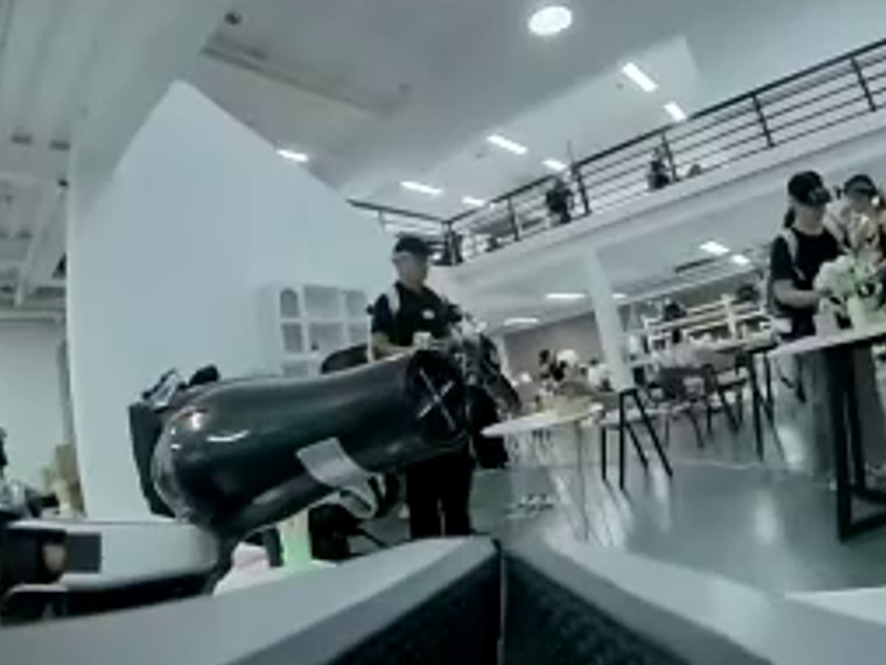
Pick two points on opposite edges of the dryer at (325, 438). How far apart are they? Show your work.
True span ≈ 5.7 cm
Edges: (301, 376), (345, 491)
Apparent span = √((345 − 301)² + (491 − 376)²) = 123 px
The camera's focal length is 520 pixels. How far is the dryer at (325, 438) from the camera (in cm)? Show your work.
Depth = focal length × true span ÷ apparent span = 520 × 5.7 ÷ 123 = 24.1 cm
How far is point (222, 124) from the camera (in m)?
4.050
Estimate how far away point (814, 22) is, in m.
5.784
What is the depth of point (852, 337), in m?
1.560
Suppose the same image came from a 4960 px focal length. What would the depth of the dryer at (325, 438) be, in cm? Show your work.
Depth = focal length × true span ÷ apparent span = 4960 × 5.7 ÷ 123 = 229.9 cm
